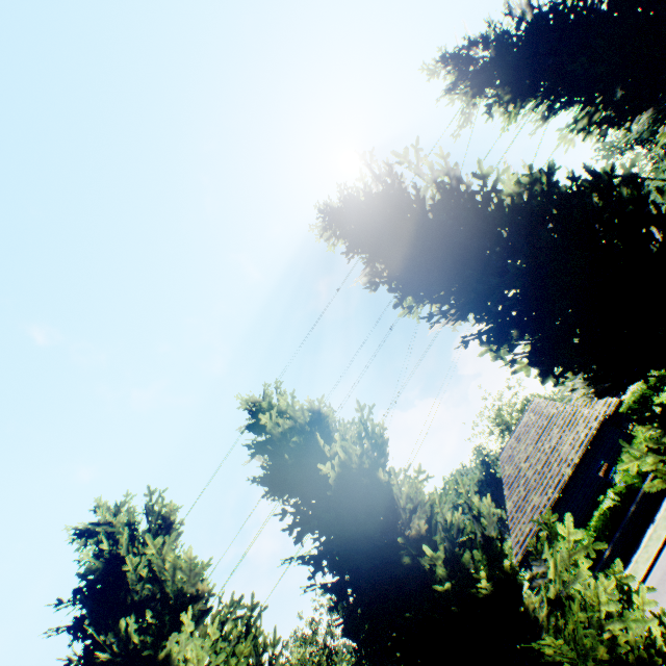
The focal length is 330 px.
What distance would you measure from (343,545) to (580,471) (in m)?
21.6

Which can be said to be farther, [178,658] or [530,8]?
[530,8]

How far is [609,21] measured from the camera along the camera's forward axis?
661cm

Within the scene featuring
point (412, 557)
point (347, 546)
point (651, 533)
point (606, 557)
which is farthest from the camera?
point (606, 557)

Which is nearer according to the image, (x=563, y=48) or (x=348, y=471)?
(x=348, y=471)

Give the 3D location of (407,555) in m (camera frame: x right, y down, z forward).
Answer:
(1.19, 3.54, 5.31)

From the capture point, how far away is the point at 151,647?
21.1 ft

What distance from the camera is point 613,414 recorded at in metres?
20.6

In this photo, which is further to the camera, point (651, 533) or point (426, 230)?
point (651, 533)

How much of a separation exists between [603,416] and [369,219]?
22.1 meters

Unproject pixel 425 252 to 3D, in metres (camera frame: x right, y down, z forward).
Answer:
(1.79, -1.57, 6.48)

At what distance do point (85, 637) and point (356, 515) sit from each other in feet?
23.4

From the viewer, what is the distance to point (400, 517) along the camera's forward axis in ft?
19.6

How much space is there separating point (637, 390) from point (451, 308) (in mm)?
40402

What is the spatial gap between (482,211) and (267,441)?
664cm

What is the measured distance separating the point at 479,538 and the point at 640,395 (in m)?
42.4

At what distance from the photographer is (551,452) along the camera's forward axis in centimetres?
2273

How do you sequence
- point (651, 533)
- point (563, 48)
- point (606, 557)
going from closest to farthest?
point (563, 48), point (651, 533), point (606, 557)

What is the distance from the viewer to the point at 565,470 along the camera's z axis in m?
20.9

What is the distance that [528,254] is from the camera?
5.53 metres

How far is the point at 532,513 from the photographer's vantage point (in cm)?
2122

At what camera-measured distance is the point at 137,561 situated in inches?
298

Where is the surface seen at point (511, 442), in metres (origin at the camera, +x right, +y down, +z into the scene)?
(14.34, 8.82, 26.75)
